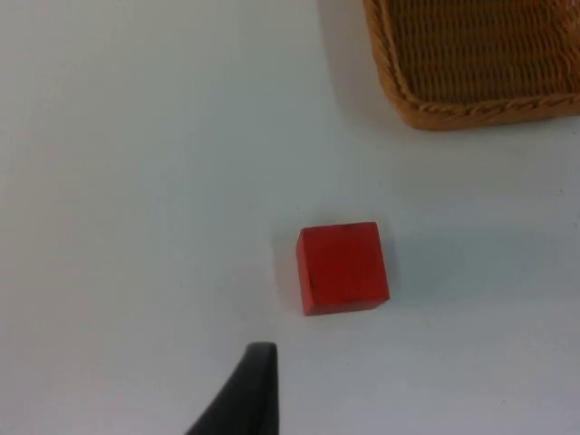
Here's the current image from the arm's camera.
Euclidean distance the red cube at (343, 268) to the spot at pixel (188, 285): 11.1 centimeters
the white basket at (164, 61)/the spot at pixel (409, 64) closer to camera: white basket not found
